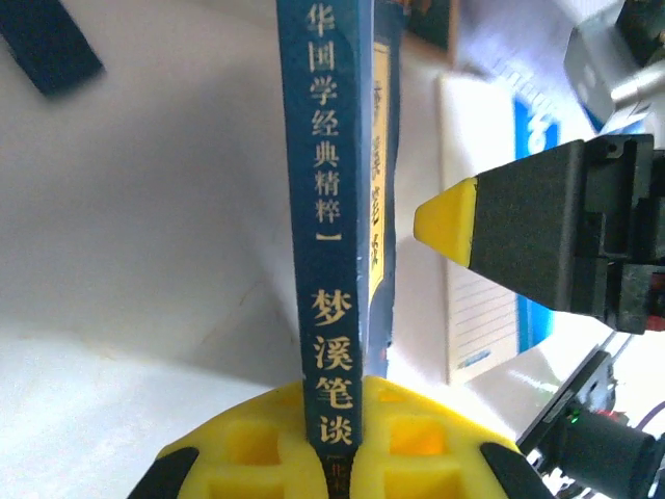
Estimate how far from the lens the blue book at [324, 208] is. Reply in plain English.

Its depth is about 5.5 centimeters.

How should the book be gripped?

Gently, without bending it

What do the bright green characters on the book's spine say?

The characters are pale gold, not green

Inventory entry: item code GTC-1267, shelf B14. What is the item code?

GTC-1267

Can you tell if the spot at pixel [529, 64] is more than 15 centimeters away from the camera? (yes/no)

yes

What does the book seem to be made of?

Paper

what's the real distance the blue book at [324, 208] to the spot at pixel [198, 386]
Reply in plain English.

Around 14.6 centimeters.

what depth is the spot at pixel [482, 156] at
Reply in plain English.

Close to 26.9 centimeters.

